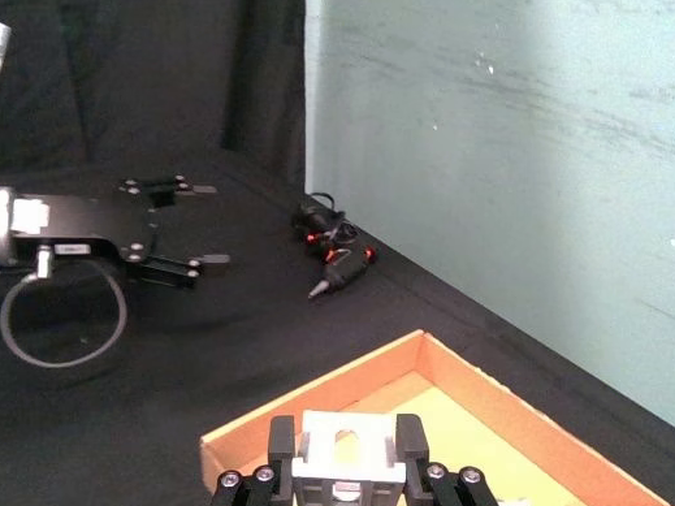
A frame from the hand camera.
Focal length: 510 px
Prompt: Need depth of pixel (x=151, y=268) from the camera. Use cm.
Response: I'd say 36.1 cm.

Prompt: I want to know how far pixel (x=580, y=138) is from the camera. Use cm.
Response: Somewhere near 70.7 cm.

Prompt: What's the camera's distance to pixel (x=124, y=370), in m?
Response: It's 0.397 m away.

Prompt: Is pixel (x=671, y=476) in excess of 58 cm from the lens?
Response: No.

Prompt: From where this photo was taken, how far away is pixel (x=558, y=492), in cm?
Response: Looks like 35.3 cm.

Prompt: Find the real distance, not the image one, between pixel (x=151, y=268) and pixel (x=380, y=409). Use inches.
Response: Approximately 8.0 in.

